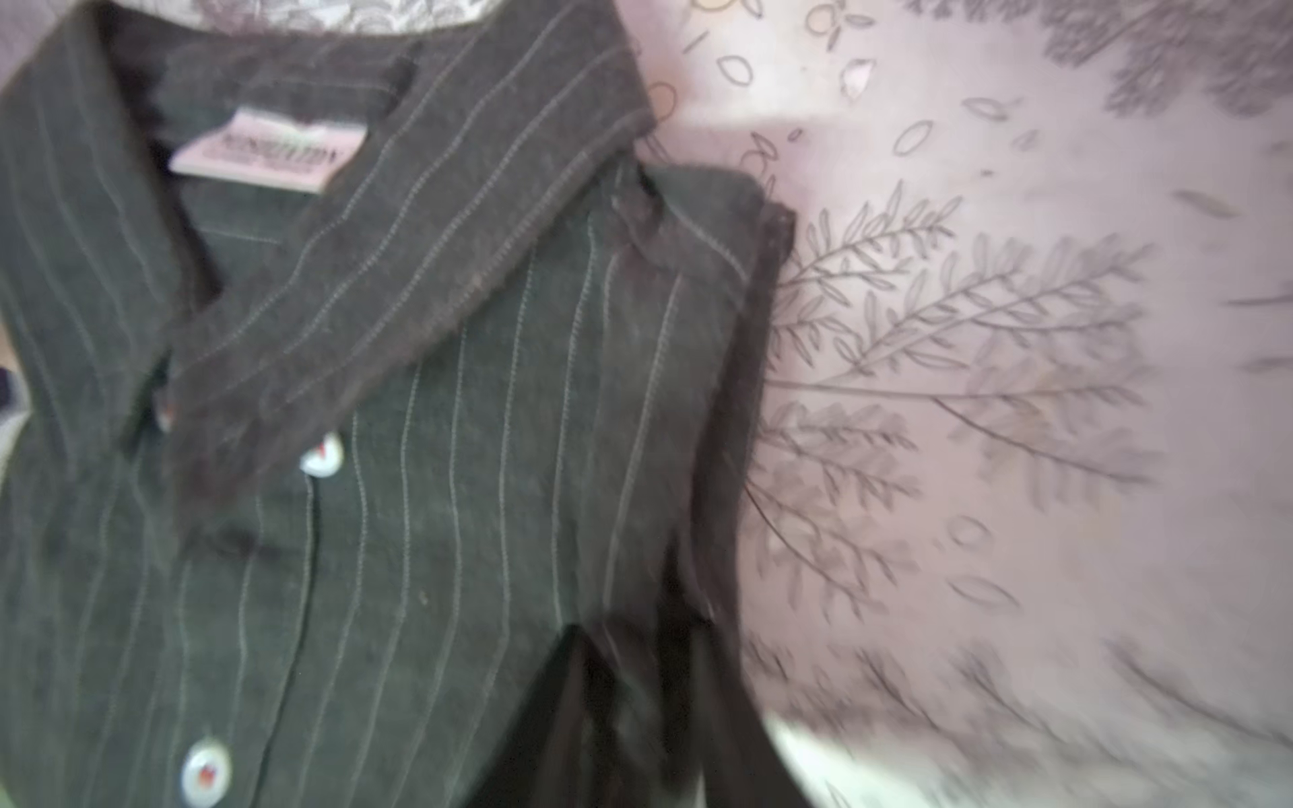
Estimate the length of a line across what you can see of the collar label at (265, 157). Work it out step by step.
True size ≈ 1.9 cm
Edge pixels: (261, 186), (272, 112)
Apparent size = √((272 - 261)² + (186 - 112)²) = 75 px
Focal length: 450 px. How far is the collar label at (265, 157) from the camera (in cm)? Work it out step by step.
Depth = focal length × true size / apparent size = 450 × 1.9 / 75 = 11.4 cm
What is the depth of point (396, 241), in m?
0.100
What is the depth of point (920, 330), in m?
0.091
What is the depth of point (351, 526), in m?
0.105
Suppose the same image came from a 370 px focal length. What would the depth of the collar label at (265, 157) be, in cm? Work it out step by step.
Depth = focal length × true size / apparent size = 370 × 1.9 / 75 = 9.4 cm
